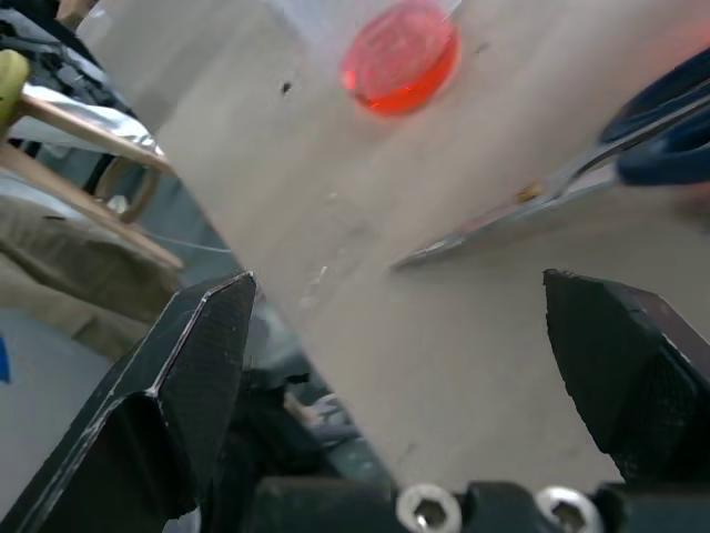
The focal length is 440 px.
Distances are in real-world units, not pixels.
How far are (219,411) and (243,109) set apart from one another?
0.842 feet

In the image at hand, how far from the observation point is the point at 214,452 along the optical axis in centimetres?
7.5

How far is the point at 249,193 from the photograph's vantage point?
0.851 ft

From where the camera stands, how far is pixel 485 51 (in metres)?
0.209

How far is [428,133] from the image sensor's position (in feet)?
0.685

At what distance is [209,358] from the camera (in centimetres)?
7.4

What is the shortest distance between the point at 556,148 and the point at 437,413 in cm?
11.1

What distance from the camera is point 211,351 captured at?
0.075 metres

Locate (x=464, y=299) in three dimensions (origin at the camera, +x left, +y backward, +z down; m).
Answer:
(-0.045, -0.167, 0.013)

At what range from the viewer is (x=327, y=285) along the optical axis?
0.207m

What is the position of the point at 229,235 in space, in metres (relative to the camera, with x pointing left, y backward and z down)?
(0.068, -0.255, -0.017)

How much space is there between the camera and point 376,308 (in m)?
0.189

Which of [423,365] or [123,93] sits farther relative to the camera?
[123,93]

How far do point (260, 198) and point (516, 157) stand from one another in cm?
14.1

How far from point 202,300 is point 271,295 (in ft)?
0.484

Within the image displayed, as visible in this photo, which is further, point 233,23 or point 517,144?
point 233,23

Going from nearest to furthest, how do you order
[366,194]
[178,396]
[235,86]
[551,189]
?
[178,396]
[551,189]
[366,194]
[235,86]

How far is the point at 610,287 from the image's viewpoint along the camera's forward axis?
0.257 ft

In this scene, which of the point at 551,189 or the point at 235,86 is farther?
the point at 235,86

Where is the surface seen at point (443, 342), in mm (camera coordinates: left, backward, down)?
(-37, -167, 29)

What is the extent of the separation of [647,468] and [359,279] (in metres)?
0.140

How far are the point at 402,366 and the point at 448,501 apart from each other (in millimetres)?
114

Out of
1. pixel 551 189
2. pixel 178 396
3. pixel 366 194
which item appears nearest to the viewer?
pixel 178 396
